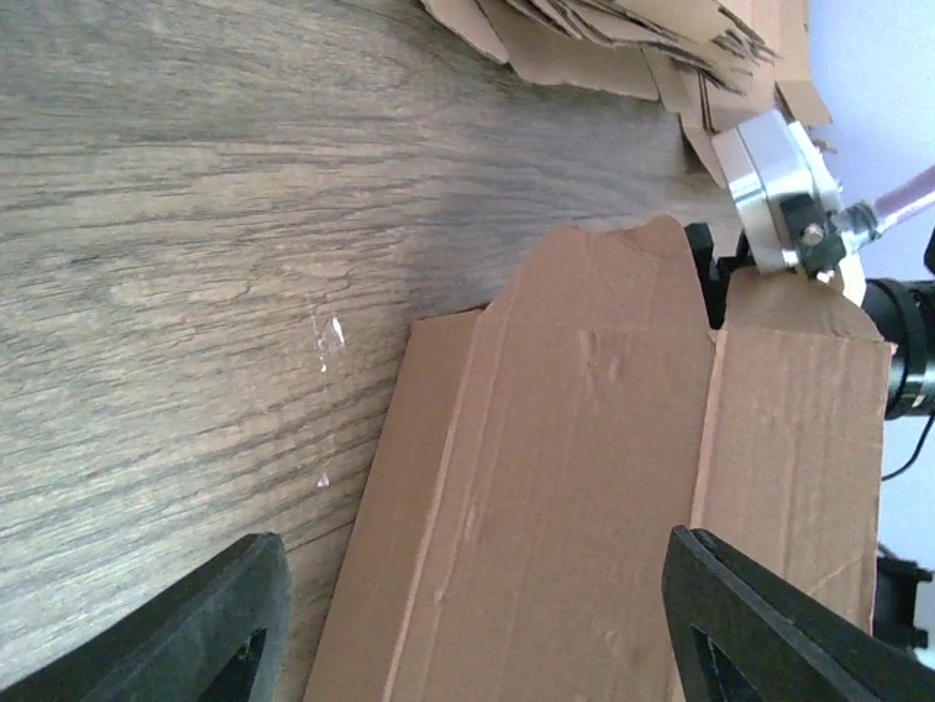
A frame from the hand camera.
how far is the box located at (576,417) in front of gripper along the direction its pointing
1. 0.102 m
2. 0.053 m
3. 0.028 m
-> 1. 0.102 m
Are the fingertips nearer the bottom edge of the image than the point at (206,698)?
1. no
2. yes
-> 1. no
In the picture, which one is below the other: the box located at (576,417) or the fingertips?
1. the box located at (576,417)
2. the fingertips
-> 2. the fingertips
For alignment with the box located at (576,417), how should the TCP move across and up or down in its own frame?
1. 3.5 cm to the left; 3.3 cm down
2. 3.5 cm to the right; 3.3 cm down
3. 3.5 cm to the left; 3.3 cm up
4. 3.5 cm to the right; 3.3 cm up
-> 2. 3.5 cm to the right; 3.3 cm down
